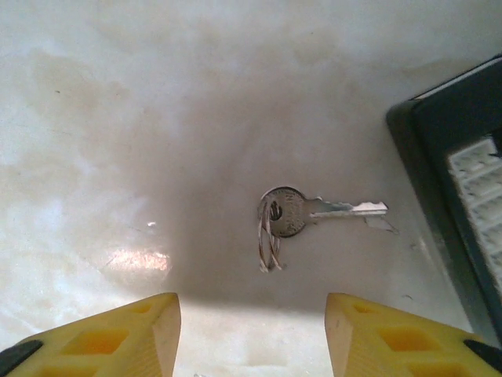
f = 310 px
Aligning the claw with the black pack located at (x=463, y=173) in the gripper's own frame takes 51 mm to the right and 44 mm up.
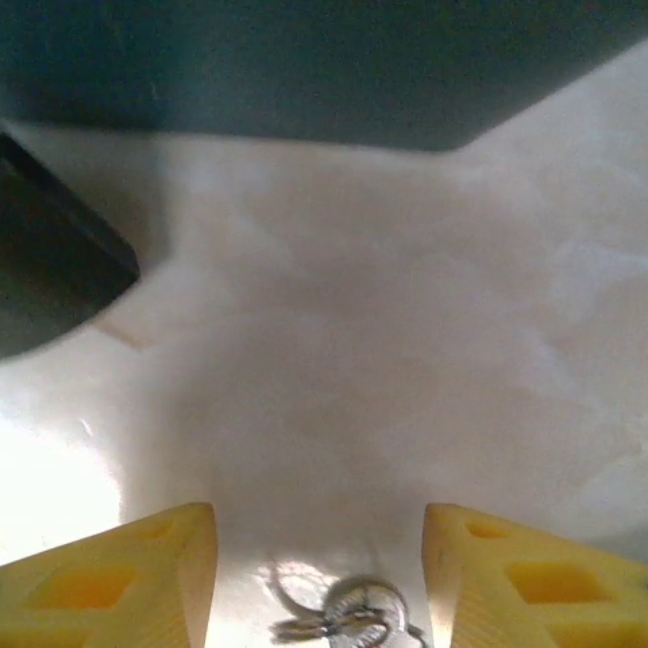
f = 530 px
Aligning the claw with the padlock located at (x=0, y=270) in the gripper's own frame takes 41 mm to the left and 50 mm up.
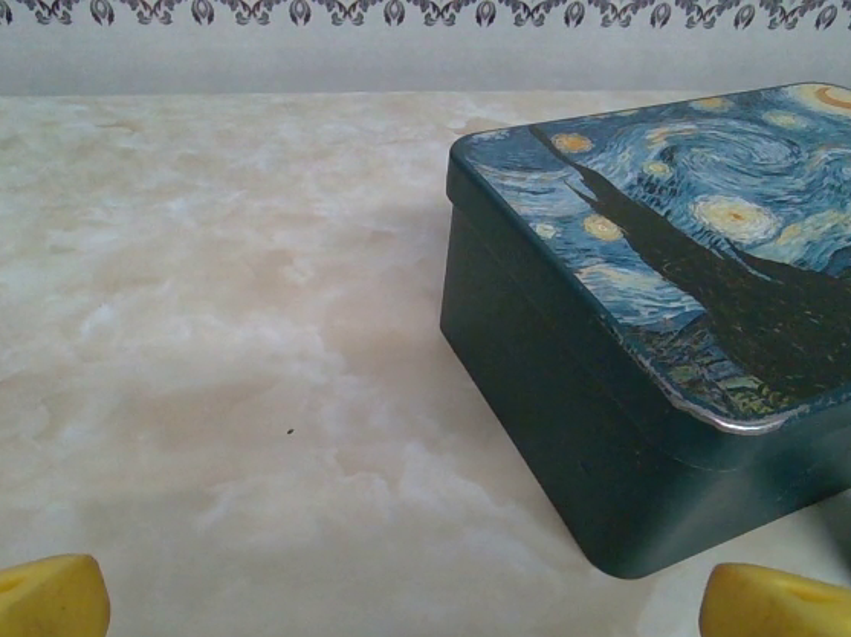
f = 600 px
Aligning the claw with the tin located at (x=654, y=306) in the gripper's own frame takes 58 mm to the right and 24 mm up.
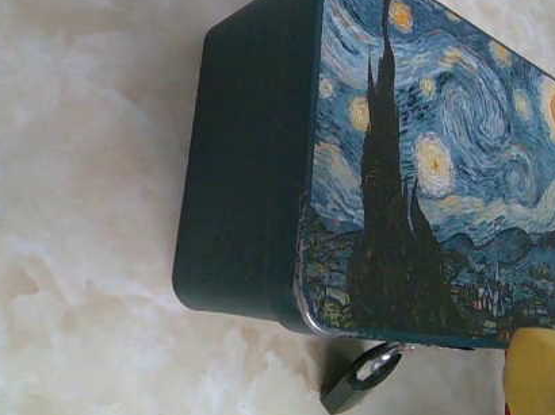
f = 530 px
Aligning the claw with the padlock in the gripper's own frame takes 49 mm to the right and 104 mm down.
